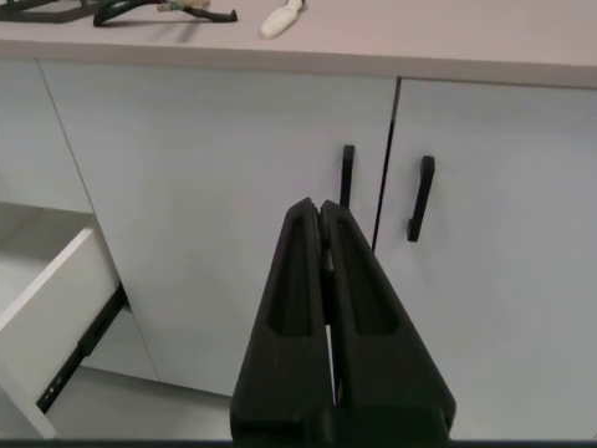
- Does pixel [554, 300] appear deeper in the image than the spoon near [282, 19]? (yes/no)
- Yes.
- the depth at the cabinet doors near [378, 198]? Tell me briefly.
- Around 473 millimeters.
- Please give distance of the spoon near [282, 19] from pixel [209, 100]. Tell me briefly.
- They're about 116 millimeters apart.
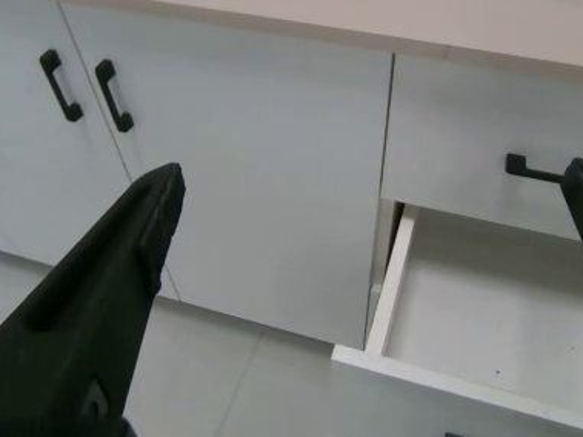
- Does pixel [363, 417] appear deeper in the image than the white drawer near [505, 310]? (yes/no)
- No.
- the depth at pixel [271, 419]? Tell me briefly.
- Around 972 millimeters.
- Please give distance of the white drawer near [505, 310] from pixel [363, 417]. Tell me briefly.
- They're about 281 millimeters apart.
